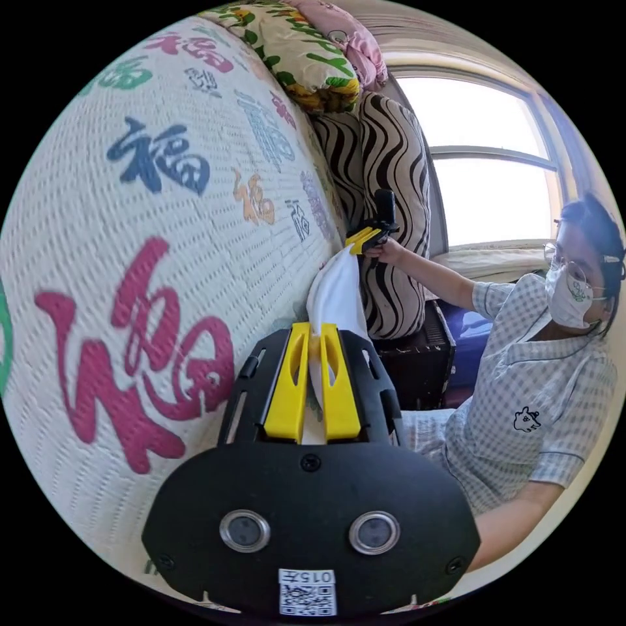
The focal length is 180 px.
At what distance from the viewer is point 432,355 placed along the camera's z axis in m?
0.65

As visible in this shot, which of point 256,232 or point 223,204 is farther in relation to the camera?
point 256,232

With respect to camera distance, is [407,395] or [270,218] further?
[407,395]

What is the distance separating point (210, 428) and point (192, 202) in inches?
5.56

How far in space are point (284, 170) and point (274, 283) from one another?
18.9 centimetres

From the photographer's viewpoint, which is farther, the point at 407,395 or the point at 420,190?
the point at 407,395

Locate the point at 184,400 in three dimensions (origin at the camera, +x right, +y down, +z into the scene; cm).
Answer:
(-7.1, 4.3, 7.8)

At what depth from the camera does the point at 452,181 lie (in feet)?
2.54

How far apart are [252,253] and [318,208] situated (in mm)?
255

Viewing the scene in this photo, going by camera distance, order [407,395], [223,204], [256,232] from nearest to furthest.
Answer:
[223,204] < [256,232] < [407,395]

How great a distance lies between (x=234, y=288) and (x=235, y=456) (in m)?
0.11

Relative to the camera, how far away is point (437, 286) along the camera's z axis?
41.1cm

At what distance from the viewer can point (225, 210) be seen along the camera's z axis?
0.12 meters

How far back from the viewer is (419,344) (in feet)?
2.21

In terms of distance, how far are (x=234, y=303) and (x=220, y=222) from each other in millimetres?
61

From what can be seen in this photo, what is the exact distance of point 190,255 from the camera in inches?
3.52

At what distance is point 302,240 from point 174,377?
0.731ft

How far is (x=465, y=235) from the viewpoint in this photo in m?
0.93

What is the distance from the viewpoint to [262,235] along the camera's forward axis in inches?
6.16

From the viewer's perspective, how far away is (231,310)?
11.8cm

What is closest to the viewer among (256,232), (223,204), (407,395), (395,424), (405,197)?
(395,424)

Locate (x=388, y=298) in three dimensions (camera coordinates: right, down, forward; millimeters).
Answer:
(246, -73, 597)

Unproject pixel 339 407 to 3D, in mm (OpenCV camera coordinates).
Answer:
(9, 35, 69)
